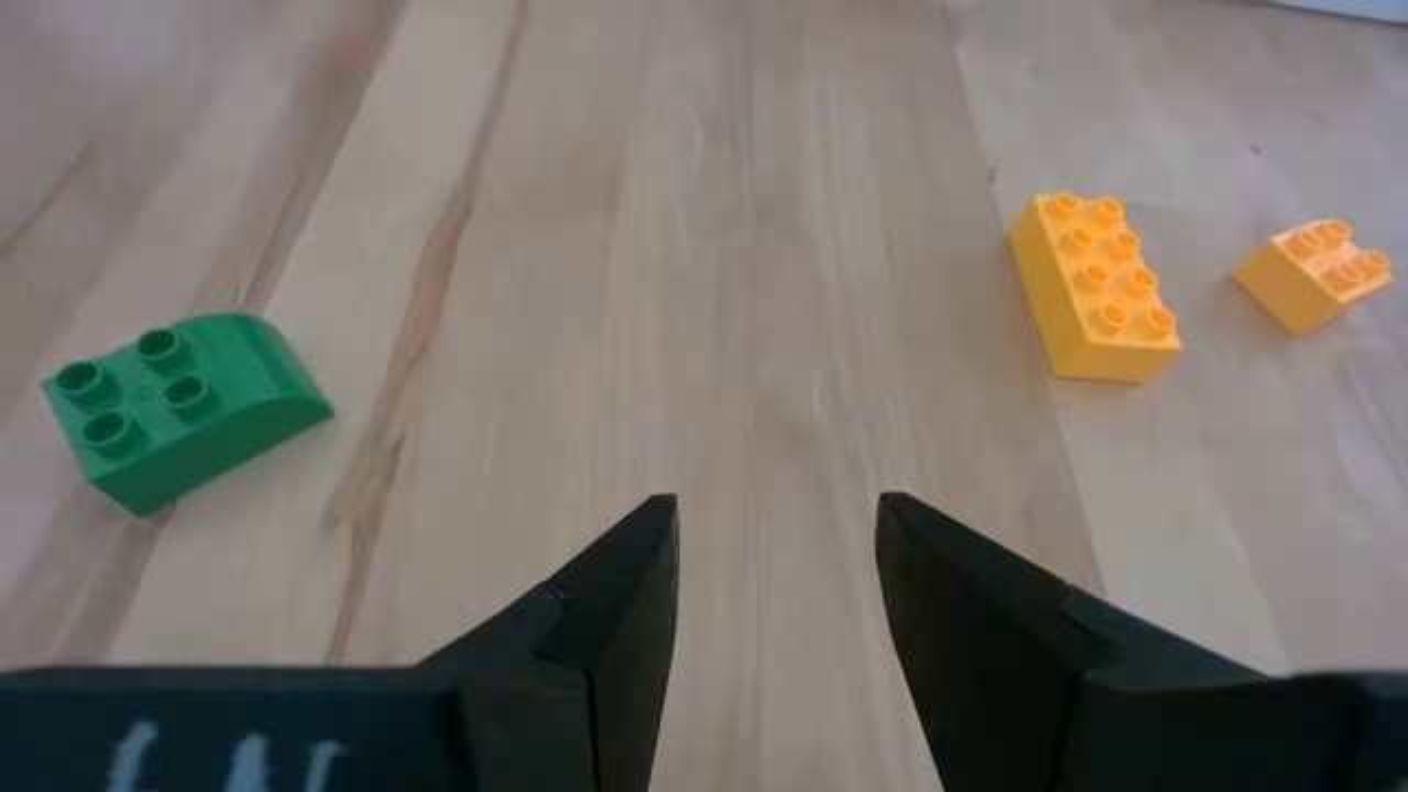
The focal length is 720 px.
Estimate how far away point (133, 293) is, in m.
0.184
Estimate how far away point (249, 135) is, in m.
0.220
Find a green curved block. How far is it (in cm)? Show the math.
Position in the image: (179, 405)
Opposite edges: (148, 331), (223, 470)
Apparent size = √((223 - 148)² + (470 - 331)²) = 158 px
Real size ≈ 3.4 cm
Distance = focal length × real size / apparent size = 720 × 3.4 / 158 = 15.5 cm
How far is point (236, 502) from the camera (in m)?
0.159
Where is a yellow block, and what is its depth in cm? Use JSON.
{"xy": [1107, 322], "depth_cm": 19.7}
